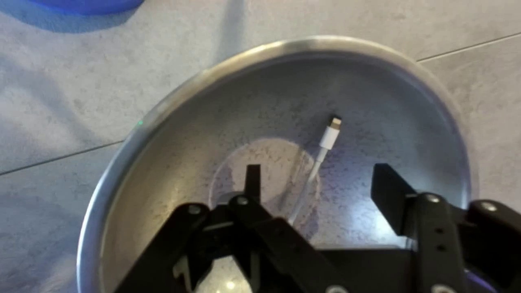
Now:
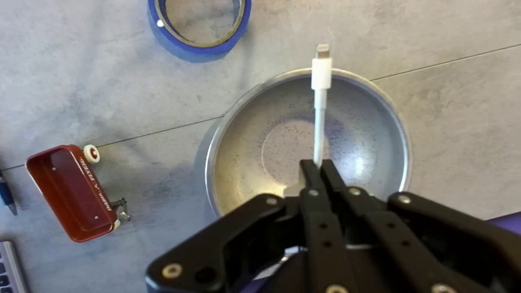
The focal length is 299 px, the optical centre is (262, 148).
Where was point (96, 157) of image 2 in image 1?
out of view
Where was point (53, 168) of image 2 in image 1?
out of view
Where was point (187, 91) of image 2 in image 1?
[50, 91]
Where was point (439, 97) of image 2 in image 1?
[468, 96]
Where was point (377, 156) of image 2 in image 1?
hidden
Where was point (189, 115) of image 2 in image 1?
[60, 139]
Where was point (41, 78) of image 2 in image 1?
out of view
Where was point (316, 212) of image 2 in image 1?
on the gripper
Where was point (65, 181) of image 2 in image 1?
out of view
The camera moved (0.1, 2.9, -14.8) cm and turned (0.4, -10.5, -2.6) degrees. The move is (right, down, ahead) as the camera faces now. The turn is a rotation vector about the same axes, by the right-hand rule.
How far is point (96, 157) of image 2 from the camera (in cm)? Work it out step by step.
In image 1: out of view, so can't triangulate
Estimated depth ≈ 32.7 cm
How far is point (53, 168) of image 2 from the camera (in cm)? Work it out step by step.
In image 1: out of view, so can't triangulate
Estimated depth ≈ 30.8 cm
